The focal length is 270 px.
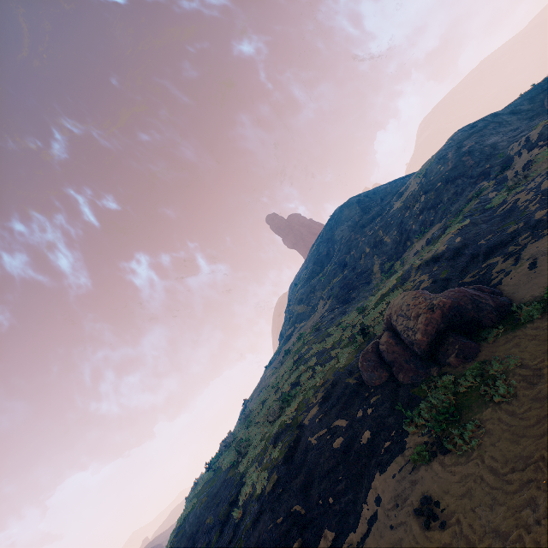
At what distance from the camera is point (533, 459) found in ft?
16.0

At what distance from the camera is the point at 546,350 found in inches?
259

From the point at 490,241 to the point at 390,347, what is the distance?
310 inches

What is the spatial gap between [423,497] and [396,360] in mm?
4671

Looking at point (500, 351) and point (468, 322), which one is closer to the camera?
point (500, 351)

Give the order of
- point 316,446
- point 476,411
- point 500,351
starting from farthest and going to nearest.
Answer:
point 316,446
point 500,351
point 476,411

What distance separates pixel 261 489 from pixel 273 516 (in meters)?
1.62

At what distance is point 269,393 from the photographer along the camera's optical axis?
20.2m

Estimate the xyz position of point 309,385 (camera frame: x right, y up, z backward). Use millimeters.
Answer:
(1948, -6127, -15023)

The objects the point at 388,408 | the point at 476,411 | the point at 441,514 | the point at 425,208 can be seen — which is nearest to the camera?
the point at 441,514

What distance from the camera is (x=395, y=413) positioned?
922cm

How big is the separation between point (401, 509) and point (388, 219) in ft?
97.8

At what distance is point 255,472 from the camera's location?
40.2 ft

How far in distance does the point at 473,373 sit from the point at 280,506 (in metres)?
7.78

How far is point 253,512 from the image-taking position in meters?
10.4

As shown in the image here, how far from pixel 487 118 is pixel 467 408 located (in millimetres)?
35778

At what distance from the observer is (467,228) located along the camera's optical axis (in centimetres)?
1568

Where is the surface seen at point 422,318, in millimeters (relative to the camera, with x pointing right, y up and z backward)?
(5350, -1588, -9867)

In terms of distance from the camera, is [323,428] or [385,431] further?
[323,428]

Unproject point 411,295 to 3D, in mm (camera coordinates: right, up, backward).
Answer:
(5592, -888, -11148)

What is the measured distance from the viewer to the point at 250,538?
9625 mm

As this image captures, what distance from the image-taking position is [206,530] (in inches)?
504
